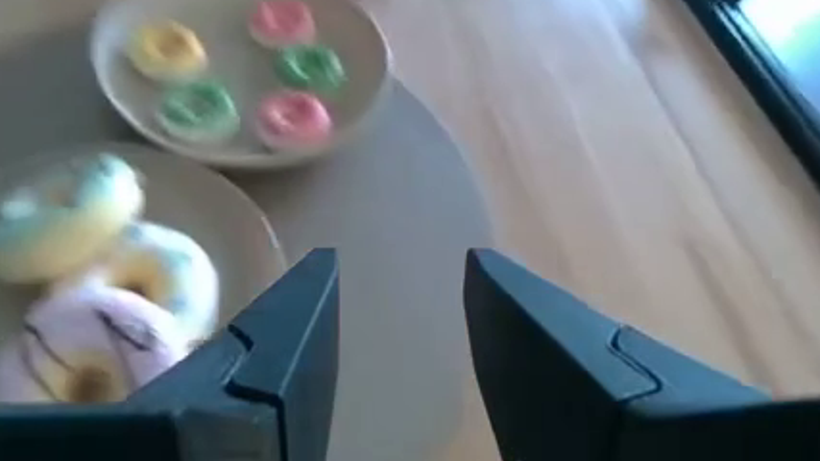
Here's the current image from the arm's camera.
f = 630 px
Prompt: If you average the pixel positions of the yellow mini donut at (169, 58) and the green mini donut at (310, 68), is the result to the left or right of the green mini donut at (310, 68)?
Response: left

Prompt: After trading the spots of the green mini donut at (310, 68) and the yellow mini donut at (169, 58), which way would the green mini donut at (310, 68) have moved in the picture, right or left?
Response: left

